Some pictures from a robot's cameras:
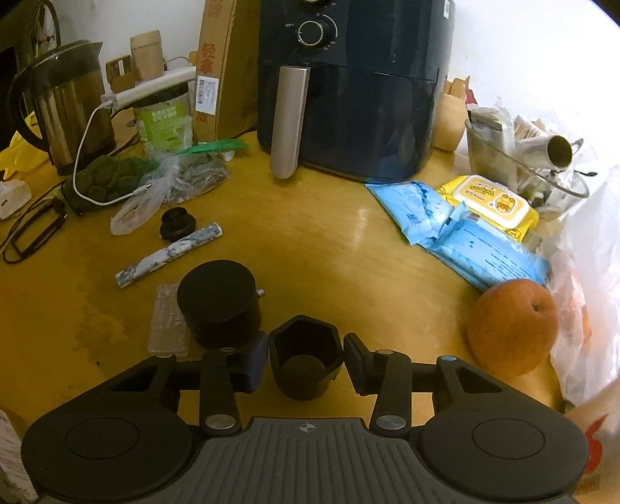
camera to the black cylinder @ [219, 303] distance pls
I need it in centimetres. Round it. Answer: 19 cm.
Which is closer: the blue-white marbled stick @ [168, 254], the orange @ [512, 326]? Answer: The orange.
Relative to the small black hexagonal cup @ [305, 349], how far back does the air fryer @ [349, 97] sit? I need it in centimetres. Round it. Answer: 10 cm.
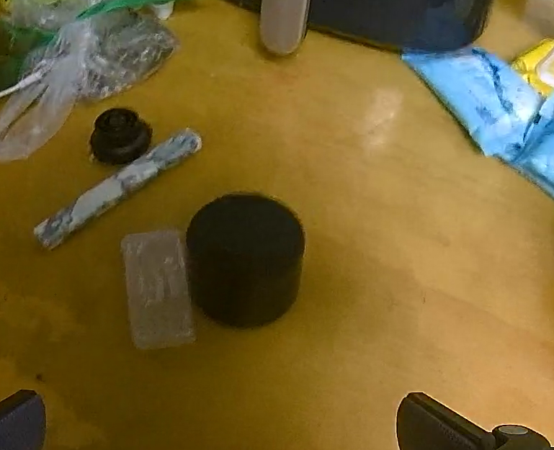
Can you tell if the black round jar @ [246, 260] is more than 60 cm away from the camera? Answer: No.
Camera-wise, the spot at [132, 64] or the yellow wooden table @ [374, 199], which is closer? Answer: The yellow wooden table @ [374, 199].
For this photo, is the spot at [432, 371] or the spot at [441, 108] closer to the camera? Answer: The spot at [432, 371].
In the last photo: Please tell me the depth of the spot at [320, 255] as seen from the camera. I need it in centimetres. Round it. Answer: 31 cm.
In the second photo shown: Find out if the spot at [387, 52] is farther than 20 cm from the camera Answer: Yes.
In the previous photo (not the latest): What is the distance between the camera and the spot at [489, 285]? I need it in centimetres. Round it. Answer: 23 cm.
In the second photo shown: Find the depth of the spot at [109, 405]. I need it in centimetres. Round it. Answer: 24 cm.
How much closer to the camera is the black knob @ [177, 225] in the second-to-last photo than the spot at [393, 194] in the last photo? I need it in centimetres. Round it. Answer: 6 cm.
